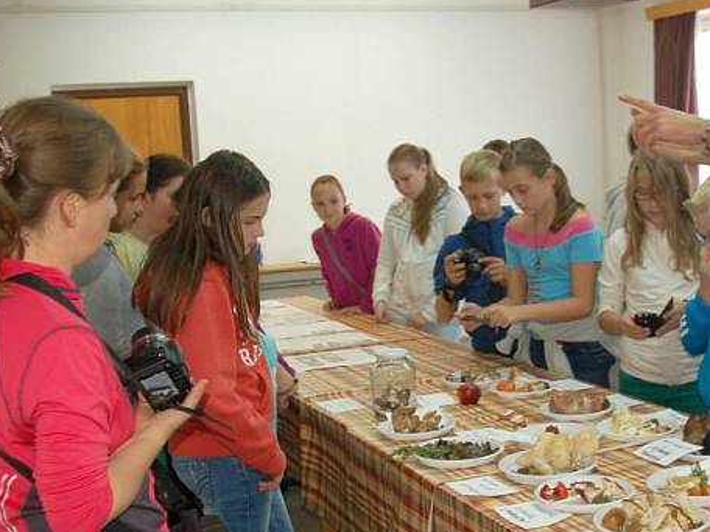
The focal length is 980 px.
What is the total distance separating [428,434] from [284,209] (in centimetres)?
509

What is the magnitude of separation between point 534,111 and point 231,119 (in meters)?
2.53

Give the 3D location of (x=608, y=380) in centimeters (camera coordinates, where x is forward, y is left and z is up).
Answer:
(323, -85, -39)

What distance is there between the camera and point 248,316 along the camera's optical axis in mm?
2113

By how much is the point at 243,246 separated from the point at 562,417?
2.99ft

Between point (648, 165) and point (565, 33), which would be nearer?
point (648, 165)

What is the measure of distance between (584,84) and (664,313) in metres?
5.94

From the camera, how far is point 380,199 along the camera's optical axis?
7596 mm

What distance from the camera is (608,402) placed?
250cm

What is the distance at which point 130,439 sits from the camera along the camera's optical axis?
1377mm

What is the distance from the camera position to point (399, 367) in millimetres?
2726

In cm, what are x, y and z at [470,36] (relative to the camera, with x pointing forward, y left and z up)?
(785, -93, 184)

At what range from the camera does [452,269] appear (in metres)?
3.52

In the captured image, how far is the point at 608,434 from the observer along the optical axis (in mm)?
2209

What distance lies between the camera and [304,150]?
24.3 ft

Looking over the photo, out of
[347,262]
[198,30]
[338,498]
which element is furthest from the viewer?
[198,30]

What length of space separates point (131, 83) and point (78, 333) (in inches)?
238

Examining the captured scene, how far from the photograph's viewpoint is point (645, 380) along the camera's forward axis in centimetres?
283

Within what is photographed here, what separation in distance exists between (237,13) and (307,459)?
16.3ft

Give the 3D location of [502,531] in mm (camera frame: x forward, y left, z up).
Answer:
(1780, -272, -492)

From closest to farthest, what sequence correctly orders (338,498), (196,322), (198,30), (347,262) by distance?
1. (196,322)
2. (338,498)
3. (347,262)
4. (198,30)

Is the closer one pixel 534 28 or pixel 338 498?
pixel 338 498

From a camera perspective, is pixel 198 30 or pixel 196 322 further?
pixel 198 30
